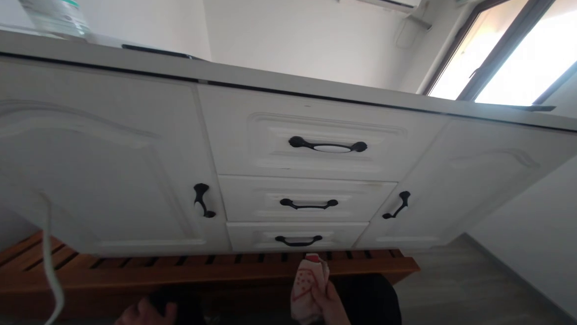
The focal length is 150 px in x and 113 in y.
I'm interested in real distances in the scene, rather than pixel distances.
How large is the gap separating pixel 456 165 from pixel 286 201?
39.4cm

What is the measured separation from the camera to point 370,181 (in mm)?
331

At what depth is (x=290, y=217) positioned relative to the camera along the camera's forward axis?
16.60 inches

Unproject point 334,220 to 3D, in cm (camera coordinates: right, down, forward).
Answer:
(13.4, 22.2, 43.6)

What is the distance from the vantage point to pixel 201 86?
0.701ft

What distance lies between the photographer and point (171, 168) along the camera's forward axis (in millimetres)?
318

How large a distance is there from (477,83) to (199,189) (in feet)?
7.367

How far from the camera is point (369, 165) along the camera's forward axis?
11.60 inches

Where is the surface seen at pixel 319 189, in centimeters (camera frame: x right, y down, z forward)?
(7.4, 8.1, 34.8)

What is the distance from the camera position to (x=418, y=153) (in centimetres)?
27.0

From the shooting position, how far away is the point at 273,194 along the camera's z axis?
1.174ft

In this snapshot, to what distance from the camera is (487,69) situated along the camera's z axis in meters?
0.983

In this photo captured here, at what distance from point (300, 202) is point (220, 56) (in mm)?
2300

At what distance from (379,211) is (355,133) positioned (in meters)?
0.327

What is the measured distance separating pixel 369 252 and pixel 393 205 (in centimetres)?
41.5

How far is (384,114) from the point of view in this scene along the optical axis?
0.711ft

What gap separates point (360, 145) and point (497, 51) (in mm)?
1992

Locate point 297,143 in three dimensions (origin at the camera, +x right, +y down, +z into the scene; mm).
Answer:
(17, -41, 248)
